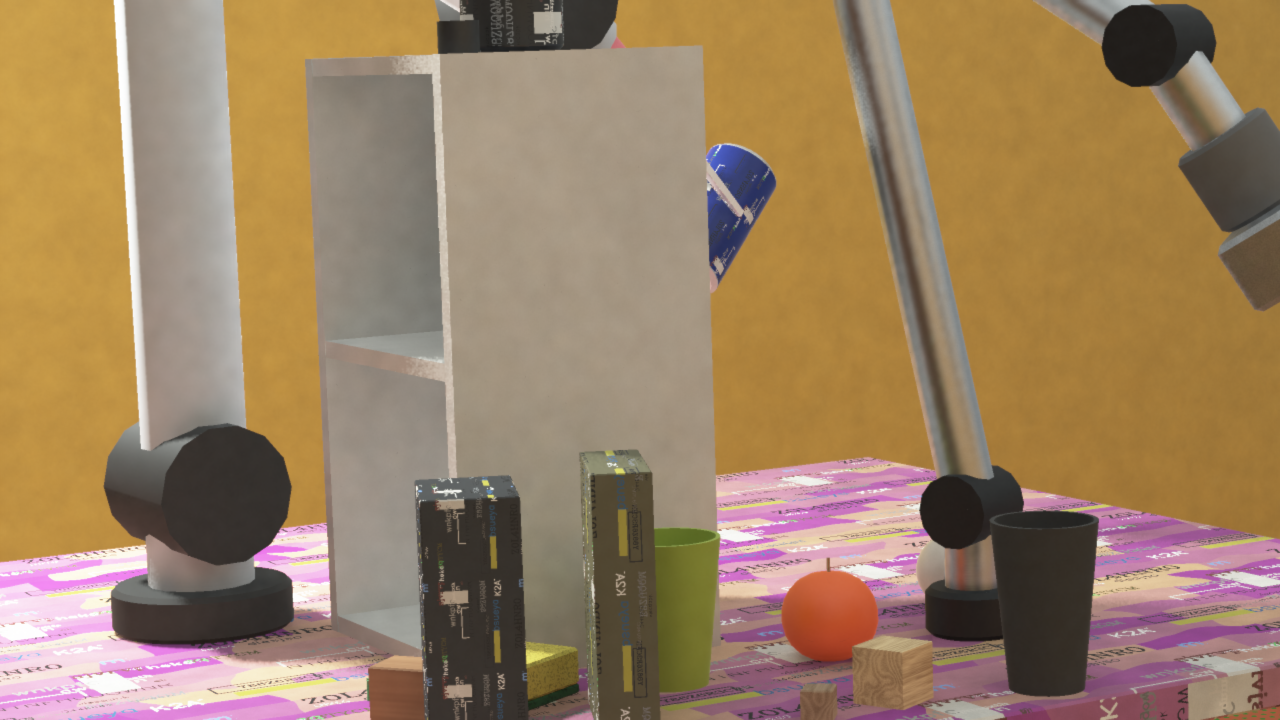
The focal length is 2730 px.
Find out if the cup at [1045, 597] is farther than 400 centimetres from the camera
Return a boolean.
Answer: False
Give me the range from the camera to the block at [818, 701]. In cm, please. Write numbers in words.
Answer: One hundred seventy-four centimetres.
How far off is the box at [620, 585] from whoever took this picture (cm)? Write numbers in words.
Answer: One hundred seventy centimetres.
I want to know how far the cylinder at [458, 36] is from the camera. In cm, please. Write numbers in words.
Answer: One hundred eighty-eight centimetres.
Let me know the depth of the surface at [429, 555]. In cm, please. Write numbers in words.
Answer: One hundred sixty-four centimetres.
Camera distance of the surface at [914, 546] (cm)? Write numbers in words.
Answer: Two hundred thirty-four centimetres.
